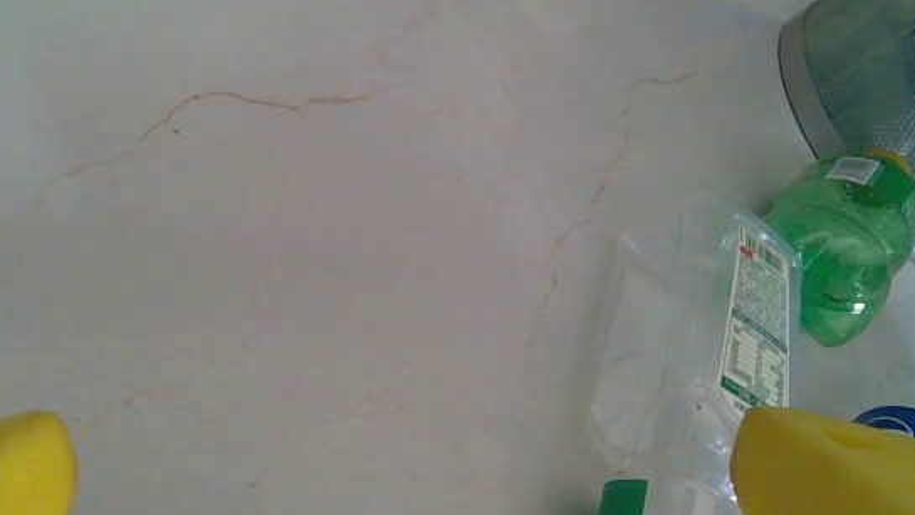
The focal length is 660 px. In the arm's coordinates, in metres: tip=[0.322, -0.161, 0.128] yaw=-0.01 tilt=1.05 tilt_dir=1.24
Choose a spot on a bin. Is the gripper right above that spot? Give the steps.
Bin: at (860, 49)
Spot straight below the gripper: (208, 507)
Offset right in the image: about 0.346 m
Offset up in the image: about 0.258 m
Image right, in the arm's axes = (cos(yaw), sin(yaw)) = (cos(-0.01), sin(-0.01)) = (1.000, -0.010)
Image up, in the arm's axes = (-sin(yaw), cos(yaw)) = (0.010, 1.000)
Move = offset right * image right + offset up * image up = 0.346 * (1.000, -0.010) + 0.258 * (0.010, 1.000) = (0.349, 0.255) m
Goal = tip + move = (0.322, -0.161) + (0.349, 0.255) = (0.671, 0.094) m
Length of the move = sqrt(0.349^2 + 0.255^2) = 0.432 m
Lined up (within 0.02 m)? 0.432 >= 0.02, so no
